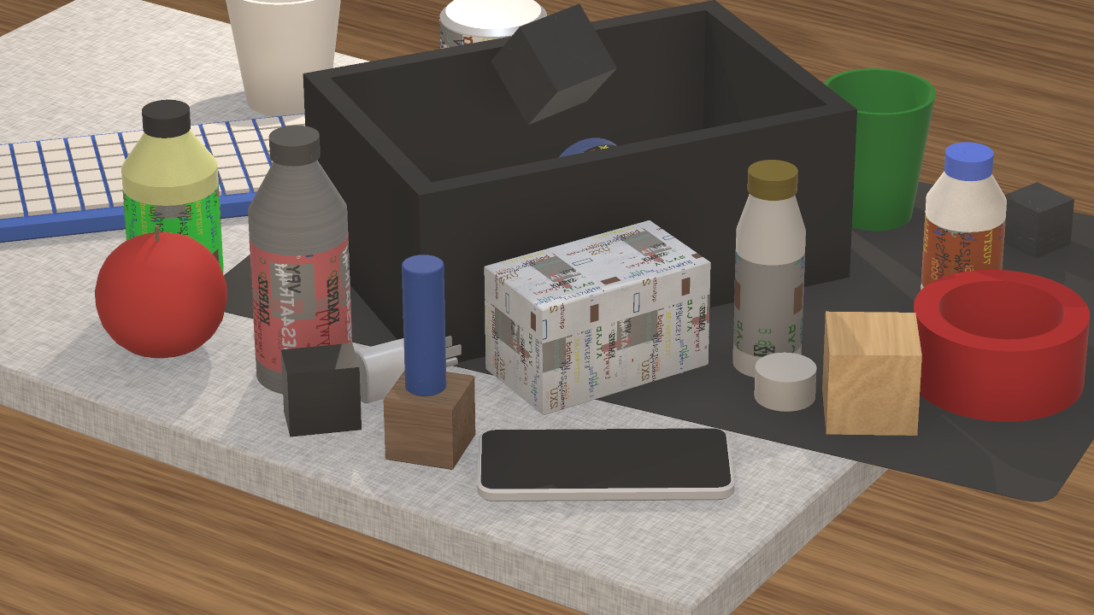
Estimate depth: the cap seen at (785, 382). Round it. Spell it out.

six feet

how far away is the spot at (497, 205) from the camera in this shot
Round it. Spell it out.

six feet

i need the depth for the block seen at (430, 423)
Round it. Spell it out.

six feet

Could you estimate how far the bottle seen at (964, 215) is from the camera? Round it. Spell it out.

seven feet

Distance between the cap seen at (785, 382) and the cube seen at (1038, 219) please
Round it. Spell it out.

one foot

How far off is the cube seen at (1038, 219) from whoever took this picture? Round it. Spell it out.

seven feet

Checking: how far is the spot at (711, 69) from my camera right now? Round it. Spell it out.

seven feet

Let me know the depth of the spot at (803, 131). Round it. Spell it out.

seven feet

